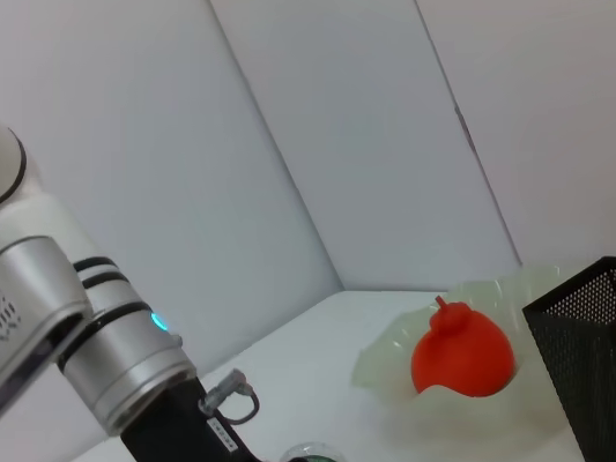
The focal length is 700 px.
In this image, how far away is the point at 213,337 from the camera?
993 mm

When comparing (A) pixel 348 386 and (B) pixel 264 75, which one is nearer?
(A) pixel 348 386

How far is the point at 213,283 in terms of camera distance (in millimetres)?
995

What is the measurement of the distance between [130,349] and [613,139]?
0.407 m

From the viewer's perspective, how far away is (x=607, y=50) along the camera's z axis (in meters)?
0.527

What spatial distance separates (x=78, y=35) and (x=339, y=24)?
355 mm

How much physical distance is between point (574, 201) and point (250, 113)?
542 millimetres

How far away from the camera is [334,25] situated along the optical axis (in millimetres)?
793

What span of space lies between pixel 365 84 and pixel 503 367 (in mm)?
374

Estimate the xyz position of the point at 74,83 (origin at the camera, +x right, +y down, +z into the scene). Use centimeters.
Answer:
(-29.7, -18.8, 91.6)

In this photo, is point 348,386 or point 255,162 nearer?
point 348,386

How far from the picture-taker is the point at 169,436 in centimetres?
37.8

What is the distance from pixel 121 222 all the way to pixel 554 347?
0.666m

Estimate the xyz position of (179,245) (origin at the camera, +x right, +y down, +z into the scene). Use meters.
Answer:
(-0.177, 0.020, 0.974)

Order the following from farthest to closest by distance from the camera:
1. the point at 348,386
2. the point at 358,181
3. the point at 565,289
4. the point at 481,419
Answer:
the point at 358,181 → the point at 348,386 → the point at 481,419 → the point at 565,289

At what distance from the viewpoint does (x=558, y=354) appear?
40.1 cm

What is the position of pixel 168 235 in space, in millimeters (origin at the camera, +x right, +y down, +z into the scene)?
(-191, 6, 967)

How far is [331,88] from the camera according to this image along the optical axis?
2.802 ft

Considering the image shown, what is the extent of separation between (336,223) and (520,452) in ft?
1.838

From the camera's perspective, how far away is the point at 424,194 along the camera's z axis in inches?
31.29

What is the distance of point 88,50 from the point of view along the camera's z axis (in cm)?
92.5

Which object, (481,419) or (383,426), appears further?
(383,426)

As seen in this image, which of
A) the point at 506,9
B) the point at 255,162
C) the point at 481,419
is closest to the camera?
the point at 481,419
